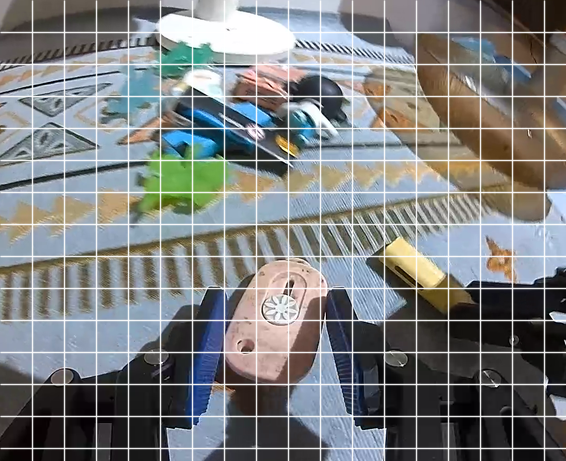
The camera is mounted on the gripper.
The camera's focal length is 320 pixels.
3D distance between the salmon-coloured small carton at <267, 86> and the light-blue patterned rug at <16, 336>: 22 cm.
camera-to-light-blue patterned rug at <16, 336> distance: 10 cm.
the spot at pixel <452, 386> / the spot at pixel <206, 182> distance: 14 cm.
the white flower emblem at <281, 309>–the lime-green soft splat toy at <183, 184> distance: 8 cm.
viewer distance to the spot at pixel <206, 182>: 16 cm.
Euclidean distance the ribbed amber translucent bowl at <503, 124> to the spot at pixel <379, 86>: 16 cm.
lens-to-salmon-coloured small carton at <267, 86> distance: 22 cm.
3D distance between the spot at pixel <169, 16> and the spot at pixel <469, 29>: 60 cm.
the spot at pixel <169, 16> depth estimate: 29 cm.
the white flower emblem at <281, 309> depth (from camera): 12 cm.
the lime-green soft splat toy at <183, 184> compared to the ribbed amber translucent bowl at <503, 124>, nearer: The lime-green soft splat toy.
